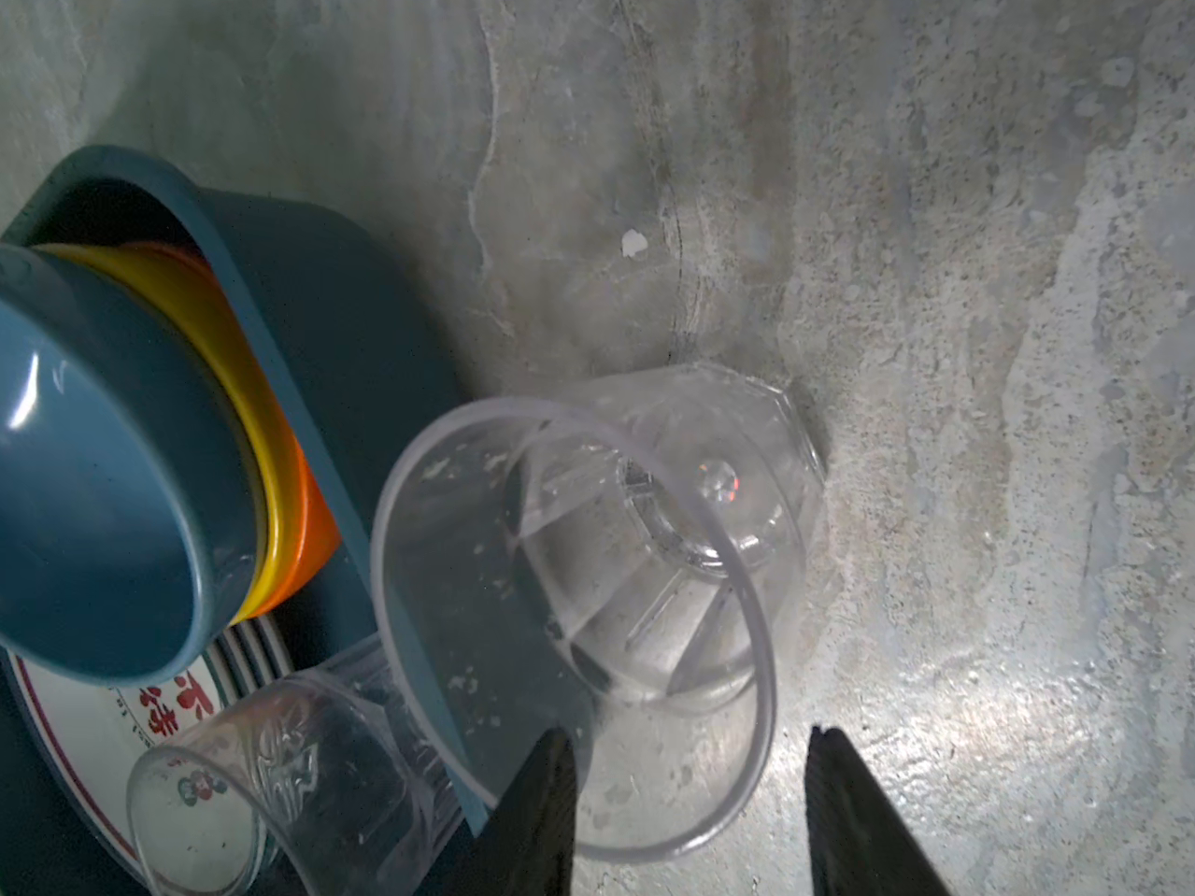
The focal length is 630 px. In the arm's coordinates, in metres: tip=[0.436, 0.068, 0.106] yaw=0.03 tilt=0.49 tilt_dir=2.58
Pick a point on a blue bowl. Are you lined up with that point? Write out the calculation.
Blue bowl: pixel (31, 429)
Spot straight below the gripper: (818, 520)
Error right in the image: about -0.223 m
Error up in the image: about 0.023 m
Image right, in the arm's axes = (cos(yaw), sin(yaw)) = (cos(0.03), sin(0.03)) = (1.000, 0.030)
Image up, in the arm's axes = (-sin(yaw), cos(yaw)) = (-0.030, 1.000)
Move = error right * image right + error up * image up = -0.223 * (1.000, 0.030) + 0.023 * (-0.030, 1.000) = (-0.224, 0.016) m
New position = tip + move = (0.436, 0.068) + (-0.224, 0.016) = (0.212, 0.084) m
Length of the move = sqrt((-0.224)^2 + 0.016^2) = 0.225 m
Lined up (within 0.02 m)? 0.225 >= 0.02, so no
